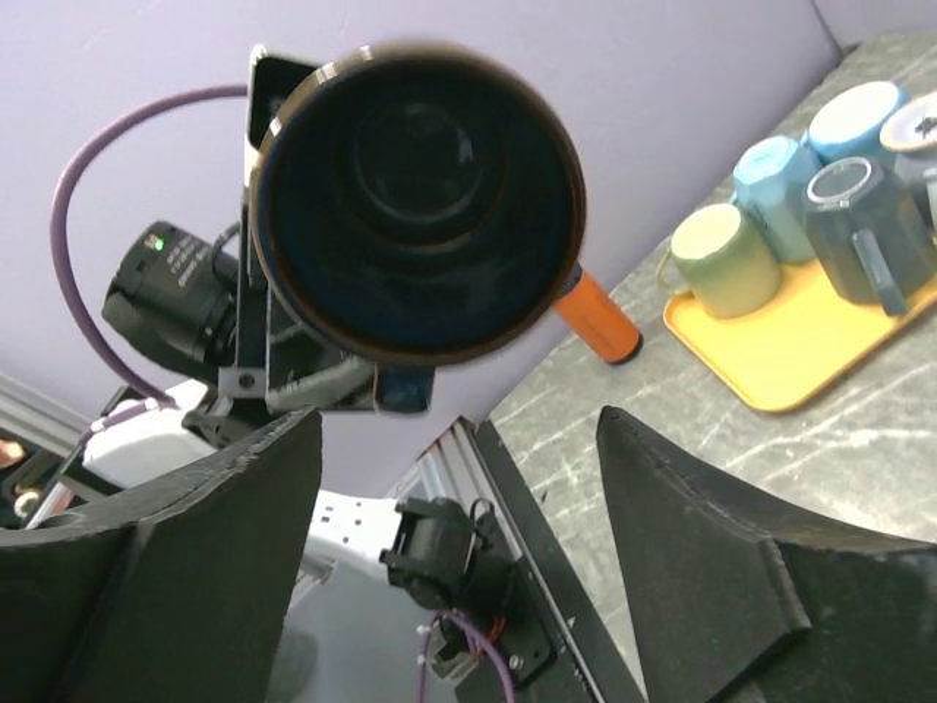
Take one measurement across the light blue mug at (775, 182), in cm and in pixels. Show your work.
Actual size ≈ 10.9 cm
Edges: (771, 250), (779, 137)
Size in the image = sqrt((779 - 771)^2 + (250 - 137)^2) = 113 px
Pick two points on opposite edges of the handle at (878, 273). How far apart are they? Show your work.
Actual size ≈ 7.6 cm
Edges: (858, 231), (899, 315)
Size in the image = sqrt((899 - 858)^2 + (315 - 231)^2) = 93 px
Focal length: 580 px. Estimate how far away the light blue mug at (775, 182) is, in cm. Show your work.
Distance from the camera = focal length * actual size / size in the image = 580 * 10.9 / 113 = 55.9 cm
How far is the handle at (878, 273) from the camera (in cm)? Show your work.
Distance from the camera = focal length * actual size / size in the image = 580 * 7.6 / 93 = 47.4 cm
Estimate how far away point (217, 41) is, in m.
0.589
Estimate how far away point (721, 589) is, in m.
0.072
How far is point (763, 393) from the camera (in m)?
0.526
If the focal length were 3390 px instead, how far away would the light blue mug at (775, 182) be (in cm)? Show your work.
Distance from the camera = focal length * actual size / size in the image = 3390 * 10.9 / 113 = 327.0 cm
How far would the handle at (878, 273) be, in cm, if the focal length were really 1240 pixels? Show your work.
Distance from the camera = focal length * actual size / size in the image = 1240 * 7.6 / 93 = 101.3 cm
